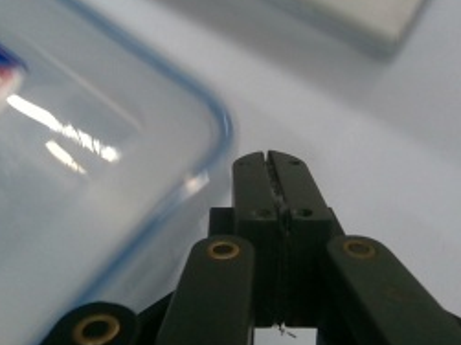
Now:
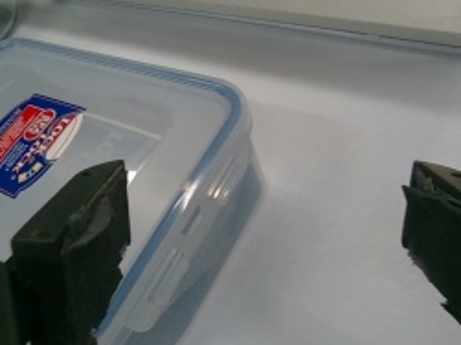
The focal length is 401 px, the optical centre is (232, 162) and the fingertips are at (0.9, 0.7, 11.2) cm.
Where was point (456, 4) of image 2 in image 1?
[391, 1]
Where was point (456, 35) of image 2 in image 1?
[384, 32]
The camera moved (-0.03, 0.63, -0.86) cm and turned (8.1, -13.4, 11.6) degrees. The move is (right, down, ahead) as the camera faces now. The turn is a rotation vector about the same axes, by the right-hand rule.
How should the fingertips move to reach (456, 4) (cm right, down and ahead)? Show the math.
In image 1: (391, 1)
Lens distortion: small
With the camera's turn undone = (391, 1) rotated by (-8.1, 13.4, -11.6) degrees = (465, 9)
Shift in x = 465 − 456 = 9 px, too small to triangulate
Depth by eye ≈ 23.4 cm
Right of the camera ≈ 13.2 cm
Down from the camera ≈ -9.4 cm
Offset = (right, down, depth) − fingertips = (13.2, -9.4, 23.4) − (0.9, 0.7, 11.2) = (12.3, -10.1, 12.2) cm
Would closing now pinch that exact spot? no
